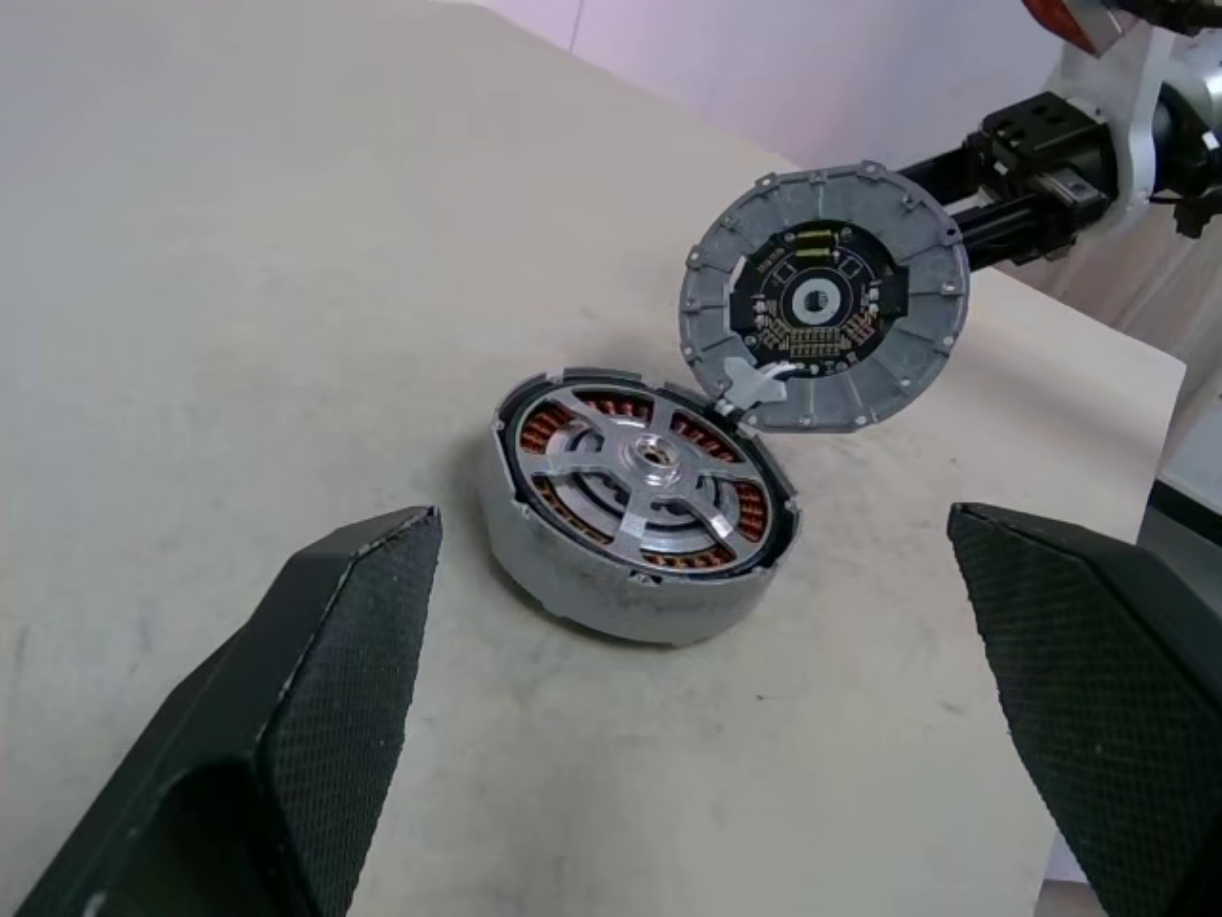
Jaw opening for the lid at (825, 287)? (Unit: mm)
approximately 89 millimetres
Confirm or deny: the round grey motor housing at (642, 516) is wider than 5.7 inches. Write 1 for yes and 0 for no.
0
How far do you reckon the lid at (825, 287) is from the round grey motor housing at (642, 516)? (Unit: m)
approximately 0.099 metres
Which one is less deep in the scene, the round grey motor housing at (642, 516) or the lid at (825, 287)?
the round grey motor housing
